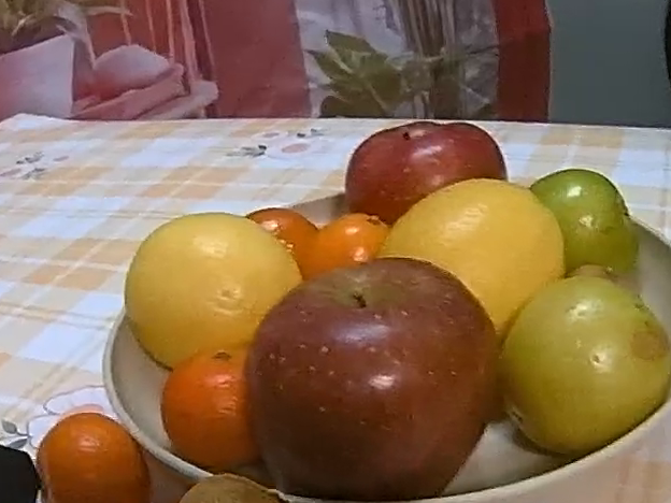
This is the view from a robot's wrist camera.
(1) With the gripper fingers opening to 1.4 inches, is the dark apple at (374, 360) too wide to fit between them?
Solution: yes
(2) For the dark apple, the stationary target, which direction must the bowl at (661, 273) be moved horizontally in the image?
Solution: left
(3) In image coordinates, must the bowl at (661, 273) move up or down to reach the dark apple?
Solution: down
